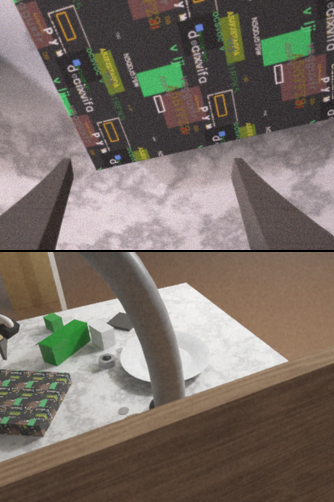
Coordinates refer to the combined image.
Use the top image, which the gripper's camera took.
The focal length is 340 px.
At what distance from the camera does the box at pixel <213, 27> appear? It's roughly 144 millimeters from the lens.
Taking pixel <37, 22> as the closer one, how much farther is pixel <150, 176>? The gap is 91 millimeters.
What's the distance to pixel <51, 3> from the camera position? 136 millimeters or so.
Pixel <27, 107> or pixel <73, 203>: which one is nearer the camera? That would be pixel <27, 107>.
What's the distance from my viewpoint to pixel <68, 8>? That's 138 millimeters.
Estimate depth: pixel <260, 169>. Looks like 230 millimeters.
